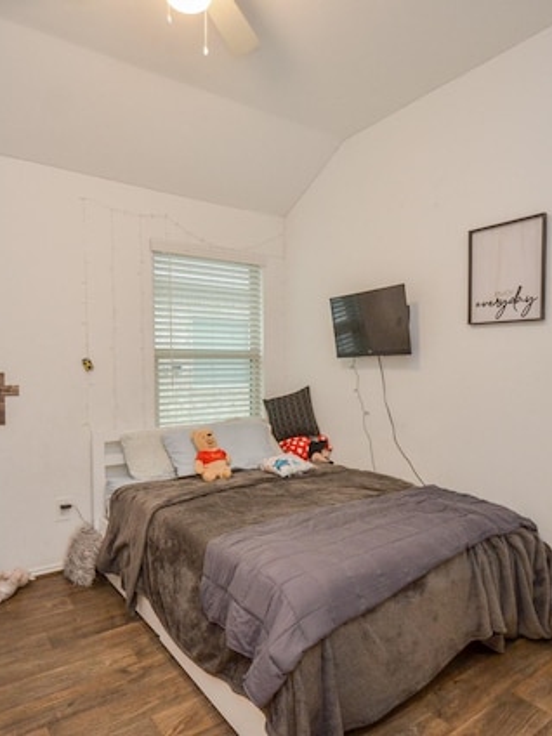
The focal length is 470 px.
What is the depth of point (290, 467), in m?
3.020
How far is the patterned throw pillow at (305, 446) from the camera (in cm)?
345.5
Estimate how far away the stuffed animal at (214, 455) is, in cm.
297.7
